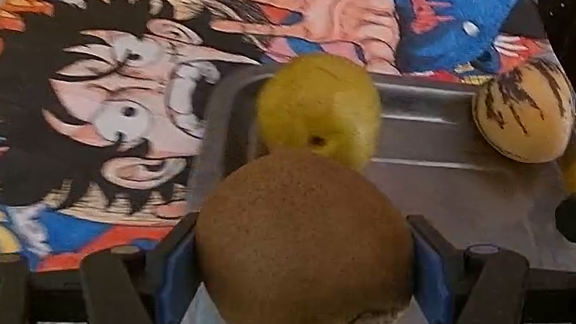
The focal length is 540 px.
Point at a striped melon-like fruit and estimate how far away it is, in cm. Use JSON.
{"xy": [523, 109], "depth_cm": 23.6}
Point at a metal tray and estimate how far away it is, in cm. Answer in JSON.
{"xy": [445, 173], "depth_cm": 25.2}
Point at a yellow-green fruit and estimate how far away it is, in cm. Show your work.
Location: (320, 109)
Edges: (257, 97), (381, 119)
Size in pixels = √((381 − 257)² + (119 − 97)²) = 126 px
Physical size ≈ 5.1 cm
Depth = focal length × physical size ÷ size in pixels = 540 × 5.1 ÷ 126 = 21.9 cm
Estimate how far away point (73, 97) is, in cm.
25.4
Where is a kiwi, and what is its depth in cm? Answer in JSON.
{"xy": [304, 264], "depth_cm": 11.1}
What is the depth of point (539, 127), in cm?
23.5
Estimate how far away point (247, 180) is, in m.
0.129
